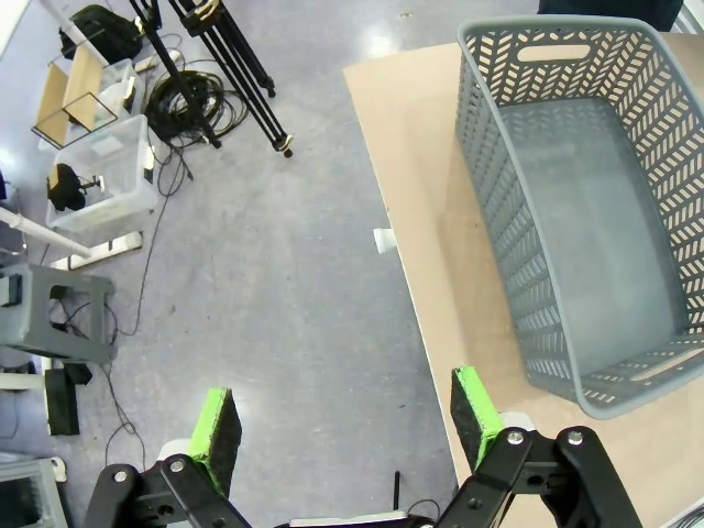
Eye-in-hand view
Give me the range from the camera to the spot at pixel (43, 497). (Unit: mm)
1024

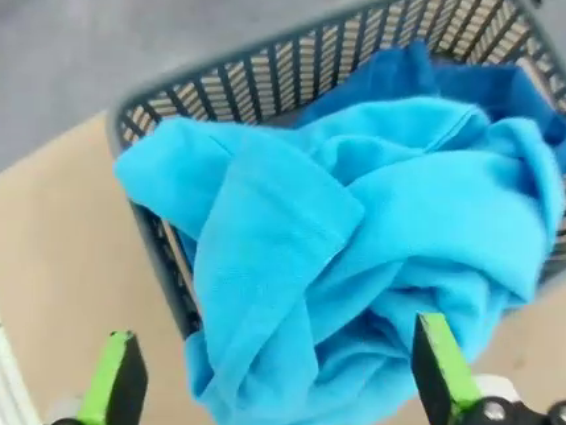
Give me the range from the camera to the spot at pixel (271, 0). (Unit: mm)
1412

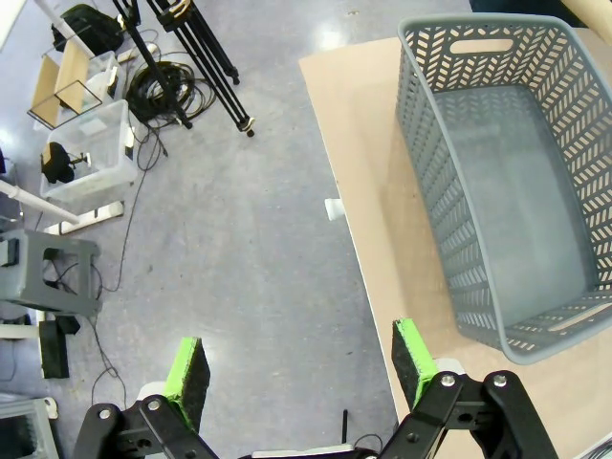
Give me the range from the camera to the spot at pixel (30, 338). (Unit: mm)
1240

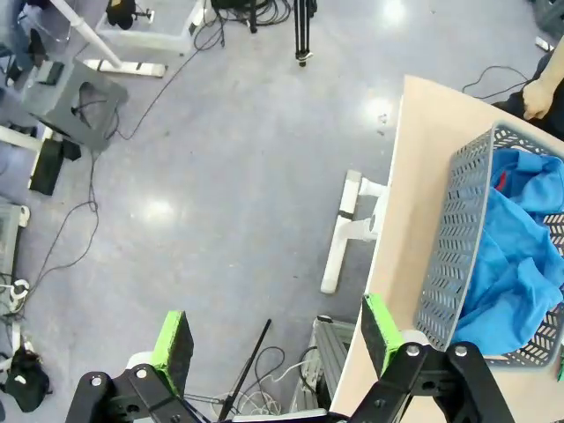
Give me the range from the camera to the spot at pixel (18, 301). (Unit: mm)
1300

